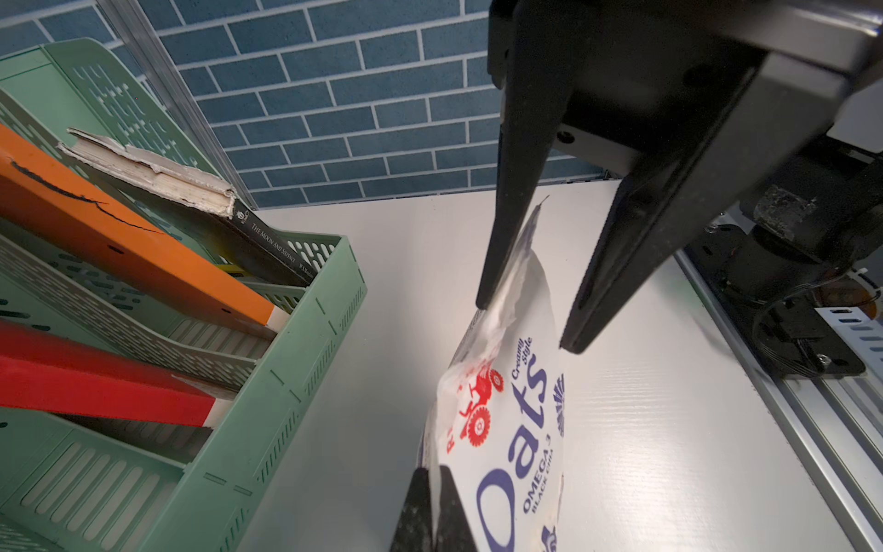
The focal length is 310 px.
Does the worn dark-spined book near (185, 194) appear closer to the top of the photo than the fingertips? Yes.
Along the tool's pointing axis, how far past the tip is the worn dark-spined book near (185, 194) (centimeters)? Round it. 16 cm.
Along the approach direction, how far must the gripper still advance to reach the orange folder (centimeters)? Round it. 10 cm.
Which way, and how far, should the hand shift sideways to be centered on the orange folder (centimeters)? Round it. 17 cm to the left.
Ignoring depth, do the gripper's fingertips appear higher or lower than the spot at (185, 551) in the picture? Higher.
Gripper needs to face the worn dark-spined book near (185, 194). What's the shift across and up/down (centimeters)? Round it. 17 cm to the left, then 5 cm up.
